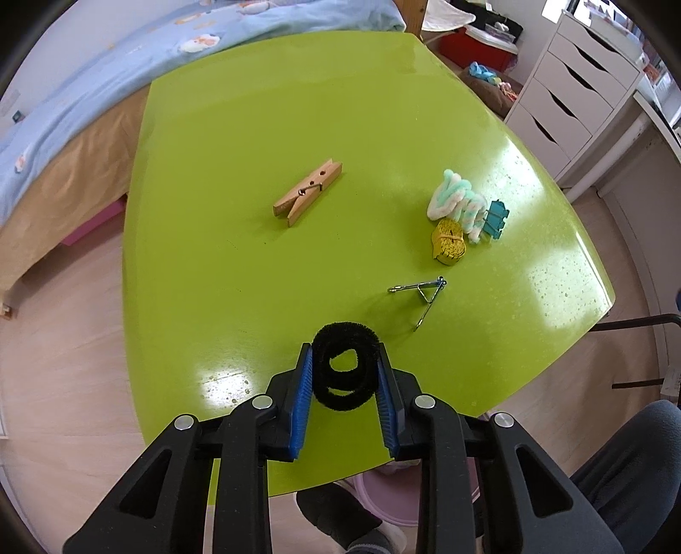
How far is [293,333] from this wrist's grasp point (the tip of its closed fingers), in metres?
0.034

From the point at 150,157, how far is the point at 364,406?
11.70 inches

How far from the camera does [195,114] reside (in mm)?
210

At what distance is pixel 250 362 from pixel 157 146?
0.247 meters

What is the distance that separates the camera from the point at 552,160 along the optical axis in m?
0.661

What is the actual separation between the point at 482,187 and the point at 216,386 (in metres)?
0.250

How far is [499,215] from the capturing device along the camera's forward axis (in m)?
0.158

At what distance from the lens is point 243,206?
171 mm

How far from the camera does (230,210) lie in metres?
0.170

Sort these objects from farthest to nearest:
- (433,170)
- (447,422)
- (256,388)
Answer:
(433,170), (256,388), (447,422)

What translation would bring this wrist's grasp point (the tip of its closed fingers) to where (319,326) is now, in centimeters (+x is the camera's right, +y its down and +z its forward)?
(-1.4, -1.4, 1.7)

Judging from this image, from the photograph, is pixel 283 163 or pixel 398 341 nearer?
pixel 398 341

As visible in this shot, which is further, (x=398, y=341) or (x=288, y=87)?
(x=288, y=87)

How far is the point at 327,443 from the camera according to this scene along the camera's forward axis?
0.415ft

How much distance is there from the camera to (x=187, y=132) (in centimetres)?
19.9

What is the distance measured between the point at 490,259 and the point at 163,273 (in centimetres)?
23.4

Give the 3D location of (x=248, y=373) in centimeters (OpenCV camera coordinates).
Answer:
(-5.4, 4.8, 13.7)

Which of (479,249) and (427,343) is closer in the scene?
(427,343)

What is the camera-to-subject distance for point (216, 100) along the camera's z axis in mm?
218

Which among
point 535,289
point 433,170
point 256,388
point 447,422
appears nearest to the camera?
point 447,422

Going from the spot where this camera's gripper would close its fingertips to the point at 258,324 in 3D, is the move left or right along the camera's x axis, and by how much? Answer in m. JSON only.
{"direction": "left", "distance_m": 0.049}

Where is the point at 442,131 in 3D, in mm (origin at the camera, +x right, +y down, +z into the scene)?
(98, -157, 214)

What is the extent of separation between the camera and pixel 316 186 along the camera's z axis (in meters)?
0.164

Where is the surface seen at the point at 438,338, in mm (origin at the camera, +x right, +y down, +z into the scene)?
(57, 30, 148)

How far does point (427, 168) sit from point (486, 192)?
0.184 feet

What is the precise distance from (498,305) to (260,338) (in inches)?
6.13

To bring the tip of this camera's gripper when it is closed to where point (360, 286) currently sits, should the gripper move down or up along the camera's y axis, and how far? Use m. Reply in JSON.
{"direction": "up", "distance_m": 0.036}
